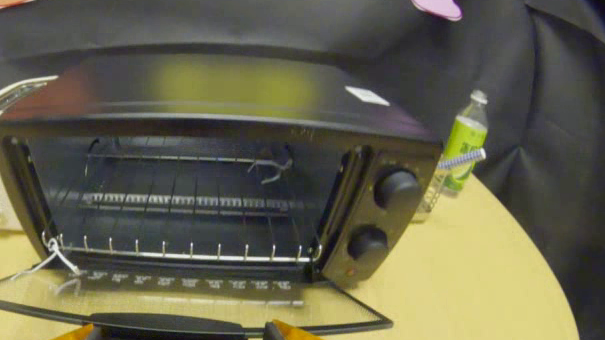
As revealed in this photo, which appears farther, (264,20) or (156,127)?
(264,20)

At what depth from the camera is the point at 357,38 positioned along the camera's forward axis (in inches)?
26.62

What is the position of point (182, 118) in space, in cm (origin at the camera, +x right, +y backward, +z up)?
(-7.3, -19.0, 3.8)

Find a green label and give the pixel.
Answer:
(464, 141)

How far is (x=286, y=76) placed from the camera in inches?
12.63

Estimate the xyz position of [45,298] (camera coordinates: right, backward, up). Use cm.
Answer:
(-23.4, -20.8, -14.0)

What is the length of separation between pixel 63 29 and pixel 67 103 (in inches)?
18.91

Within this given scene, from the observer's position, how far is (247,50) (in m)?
0.62

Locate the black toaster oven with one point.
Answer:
(216,171)

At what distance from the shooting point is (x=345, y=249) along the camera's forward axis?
0.26 metres

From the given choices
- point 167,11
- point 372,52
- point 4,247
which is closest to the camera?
point 4,247

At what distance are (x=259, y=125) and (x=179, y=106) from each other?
0.06 meters

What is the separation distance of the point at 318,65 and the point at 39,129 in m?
0.34

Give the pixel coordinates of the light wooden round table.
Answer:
(465, 311)

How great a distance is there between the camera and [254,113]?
0.21m

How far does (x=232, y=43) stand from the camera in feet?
1.98

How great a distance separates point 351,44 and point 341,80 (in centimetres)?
40.1

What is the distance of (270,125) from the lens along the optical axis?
205 millimetres

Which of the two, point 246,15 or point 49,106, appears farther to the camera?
point 246,15

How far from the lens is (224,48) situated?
60.3cm

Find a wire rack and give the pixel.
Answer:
[186, 251]
